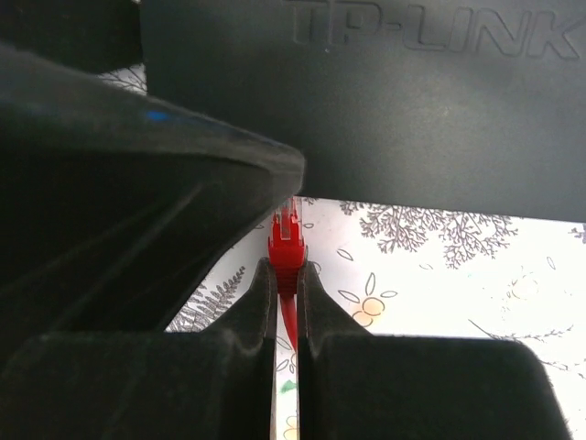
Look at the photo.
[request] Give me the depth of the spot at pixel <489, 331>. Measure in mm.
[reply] Estimated at 153 mm.
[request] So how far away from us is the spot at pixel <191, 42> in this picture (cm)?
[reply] 10 cm, roughly.
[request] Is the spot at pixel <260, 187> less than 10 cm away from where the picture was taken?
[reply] yes
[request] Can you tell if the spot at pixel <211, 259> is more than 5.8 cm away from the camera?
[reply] yes
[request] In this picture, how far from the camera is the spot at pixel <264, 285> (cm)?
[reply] About 11 cm from the camera.
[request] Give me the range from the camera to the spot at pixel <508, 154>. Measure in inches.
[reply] It's 4 in away.
